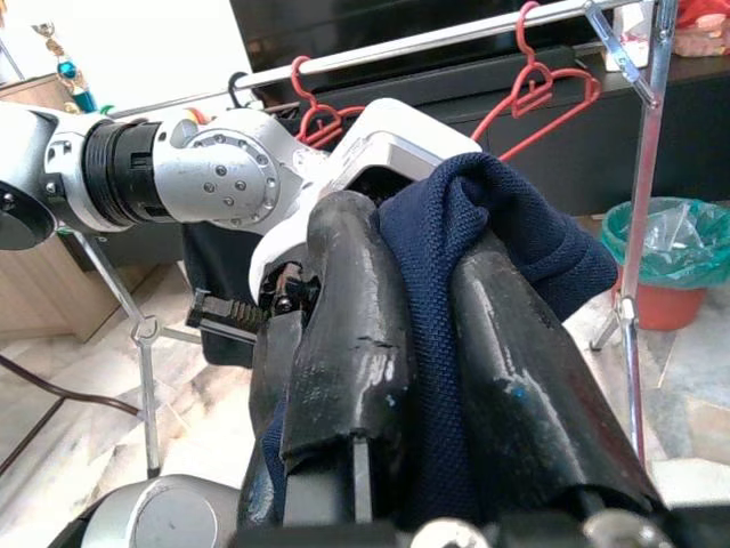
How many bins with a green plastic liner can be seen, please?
One bin
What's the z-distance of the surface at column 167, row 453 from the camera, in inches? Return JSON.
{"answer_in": 46.2}
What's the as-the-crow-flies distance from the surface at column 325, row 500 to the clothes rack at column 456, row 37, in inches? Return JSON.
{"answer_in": 27.1}
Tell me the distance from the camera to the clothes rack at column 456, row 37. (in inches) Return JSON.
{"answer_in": 25.0}
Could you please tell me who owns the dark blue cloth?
I'm afraid the photo can't tell me who owns it.
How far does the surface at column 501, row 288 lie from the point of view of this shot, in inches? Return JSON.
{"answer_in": 2.6}
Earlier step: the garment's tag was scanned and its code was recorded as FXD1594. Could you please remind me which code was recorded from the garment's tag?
FXD1594
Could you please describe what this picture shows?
A robot gripper with black fingers holds a dark blue cloth near a metal clothes rack with hangers, while a white and silver robot arm reaches in from the left.
